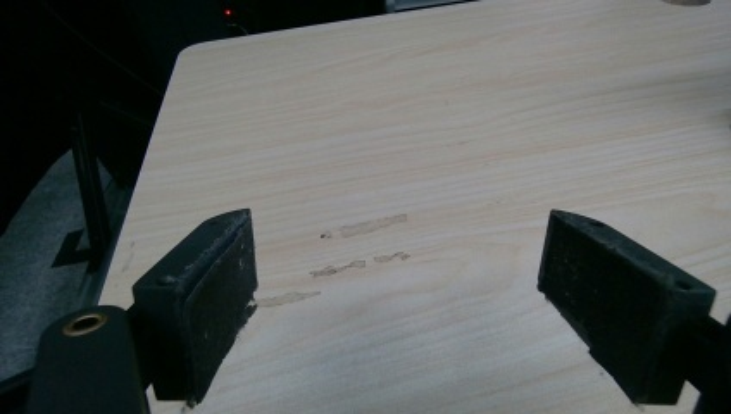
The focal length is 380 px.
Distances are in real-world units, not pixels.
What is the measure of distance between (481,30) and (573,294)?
0.353 m

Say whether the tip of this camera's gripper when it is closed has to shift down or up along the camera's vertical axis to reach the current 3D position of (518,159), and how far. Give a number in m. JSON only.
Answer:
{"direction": "up", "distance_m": 0.039}

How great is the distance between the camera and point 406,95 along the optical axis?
304 mm

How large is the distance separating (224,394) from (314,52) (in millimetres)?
310

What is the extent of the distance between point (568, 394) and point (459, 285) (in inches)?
2.46

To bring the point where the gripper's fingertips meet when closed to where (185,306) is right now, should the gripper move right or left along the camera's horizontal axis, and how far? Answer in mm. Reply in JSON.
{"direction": "left", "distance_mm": 40}

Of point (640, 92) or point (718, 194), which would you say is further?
point (640, 92)

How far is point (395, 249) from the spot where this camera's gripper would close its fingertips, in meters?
0.092

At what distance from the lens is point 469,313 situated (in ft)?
0.579

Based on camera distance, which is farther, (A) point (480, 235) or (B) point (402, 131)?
(B) point (402, 131)

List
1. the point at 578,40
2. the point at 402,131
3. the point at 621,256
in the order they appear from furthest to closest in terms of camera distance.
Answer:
the point at 578,40, the point at 402,131, the point at 621,256

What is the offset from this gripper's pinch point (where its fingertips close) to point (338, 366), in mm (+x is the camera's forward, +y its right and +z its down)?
(50, -21, 62)

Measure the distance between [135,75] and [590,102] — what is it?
1.024 metres

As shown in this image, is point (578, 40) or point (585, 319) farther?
point (578, 40)

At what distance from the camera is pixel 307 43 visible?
37.8 centimetres

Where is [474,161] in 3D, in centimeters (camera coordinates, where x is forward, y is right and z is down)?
(24.7, 7.2, -3.0)

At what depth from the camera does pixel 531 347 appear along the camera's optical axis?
16.4cm

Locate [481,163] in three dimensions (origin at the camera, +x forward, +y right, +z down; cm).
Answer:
(24.4, 7.6, -2.9)

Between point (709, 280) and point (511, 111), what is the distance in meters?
0.158

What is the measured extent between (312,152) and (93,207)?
0.837 metres

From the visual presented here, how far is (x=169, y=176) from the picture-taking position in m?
0.256

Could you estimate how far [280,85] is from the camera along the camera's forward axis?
0.328 metres

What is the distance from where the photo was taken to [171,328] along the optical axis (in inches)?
2.49

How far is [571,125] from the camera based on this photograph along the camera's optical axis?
26.5cm

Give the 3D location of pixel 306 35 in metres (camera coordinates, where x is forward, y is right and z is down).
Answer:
(0.393, -0.063, -0.181)

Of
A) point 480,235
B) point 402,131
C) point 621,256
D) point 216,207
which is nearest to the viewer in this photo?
point 621,256

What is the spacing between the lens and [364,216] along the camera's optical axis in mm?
221
